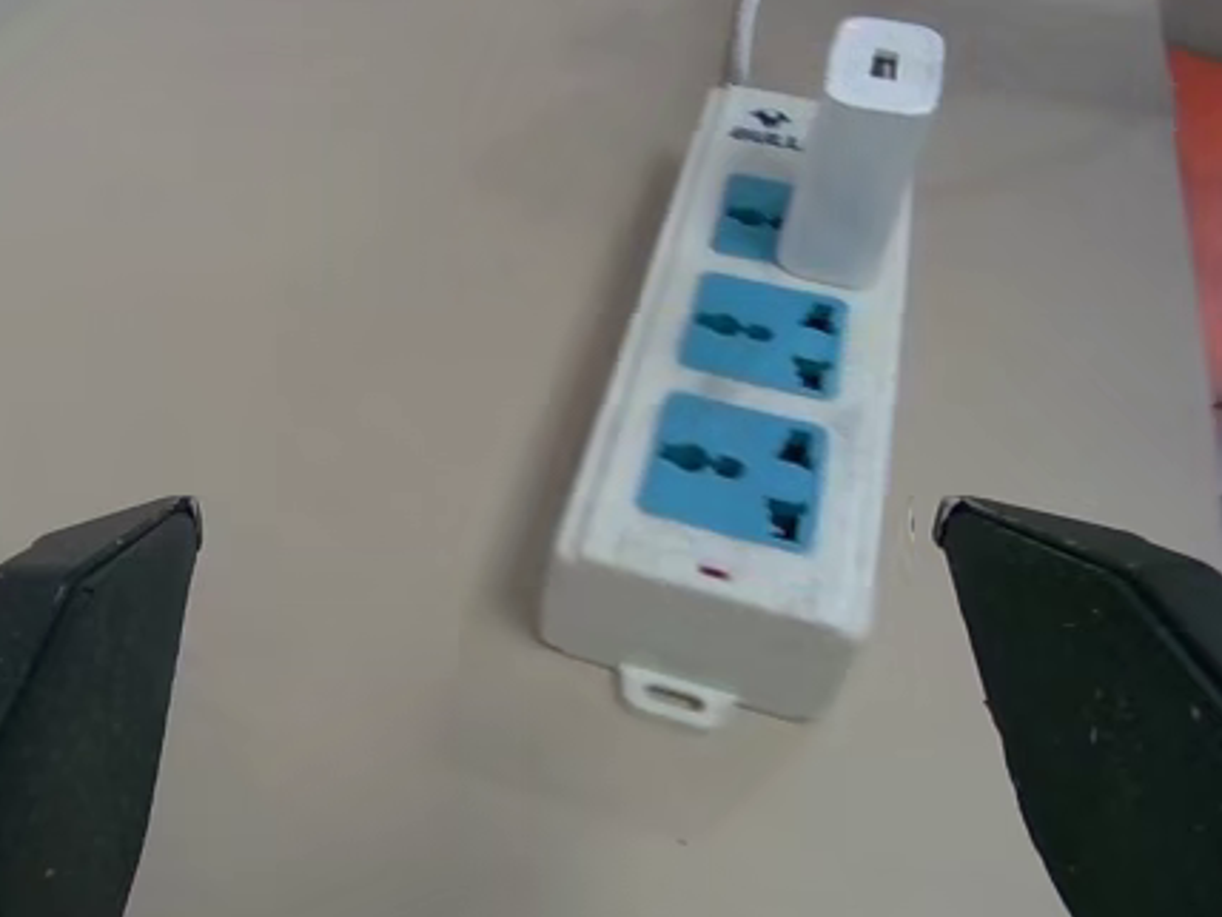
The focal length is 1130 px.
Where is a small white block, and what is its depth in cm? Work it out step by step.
Pixel: (873, 155)
Edges: (829, 282), (897, 23)
Apparent span = sqrt((897 - 829)^2 + (282 - 23)^2) = 268 px
Real span: about 5.6 cm
Distance from the camera = focal length * real span / apparent span = 1130 * 5.6 / 268 = 23.6 cm
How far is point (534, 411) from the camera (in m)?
0.270
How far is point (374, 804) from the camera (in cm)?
20.4
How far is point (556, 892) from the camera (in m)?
0.195
